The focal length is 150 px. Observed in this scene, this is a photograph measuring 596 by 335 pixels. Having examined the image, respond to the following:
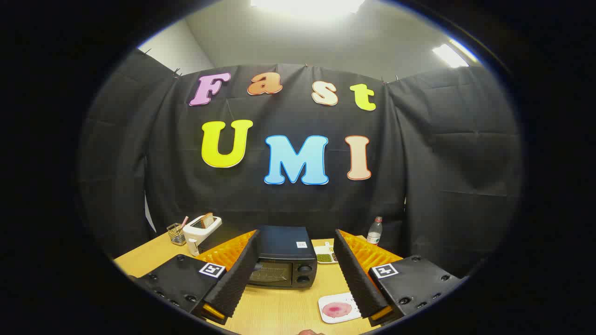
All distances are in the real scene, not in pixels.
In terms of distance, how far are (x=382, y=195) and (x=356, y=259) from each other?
0.900 meters

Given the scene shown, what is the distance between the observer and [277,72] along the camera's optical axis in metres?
0.794

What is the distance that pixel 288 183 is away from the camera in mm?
795

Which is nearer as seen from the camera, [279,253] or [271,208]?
[279,253]

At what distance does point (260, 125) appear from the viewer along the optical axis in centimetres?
77.8

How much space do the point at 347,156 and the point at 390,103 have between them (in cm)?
61.0

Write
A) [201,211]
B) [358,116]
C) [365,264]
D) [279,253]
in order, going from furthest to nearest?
[358,116]
[201,211]
[279,253]
[365,264]

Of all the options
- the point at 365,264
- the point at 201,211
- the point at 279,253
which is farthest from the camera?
the point at 201,211

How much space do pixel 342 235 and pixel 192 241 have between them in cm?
55.8

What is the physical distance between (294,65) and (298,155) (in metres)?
0.768

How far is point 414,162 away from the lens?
77.1 centimetres

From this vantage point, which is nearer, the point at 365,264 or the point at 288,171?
the point at 365,264

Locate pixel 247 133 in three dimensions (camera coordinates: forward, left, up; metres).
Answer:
(0.764, 0.300, 0.230)

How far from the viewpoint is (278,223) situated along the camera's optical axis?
0.771 meters

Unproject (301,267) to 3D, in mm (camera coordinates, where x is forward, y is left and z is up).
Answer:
(300, 2, -282)

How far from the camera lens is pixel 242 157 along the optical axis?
0.751m

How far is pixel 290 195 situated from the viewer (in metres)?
0.793

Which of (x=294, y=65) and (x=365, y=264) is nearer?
(x=365, y=264)

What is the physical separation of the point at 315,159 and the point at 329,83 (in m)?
0.621

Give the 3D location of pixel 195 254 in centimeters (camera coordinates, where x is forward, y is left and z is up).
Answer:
(37.5, 41.9, -38.2)

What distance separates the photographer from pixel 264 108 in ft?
2.565

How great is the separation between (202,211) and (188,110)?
74.5 centimetres

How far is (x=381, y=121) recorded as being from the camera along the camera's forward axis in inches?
34.73
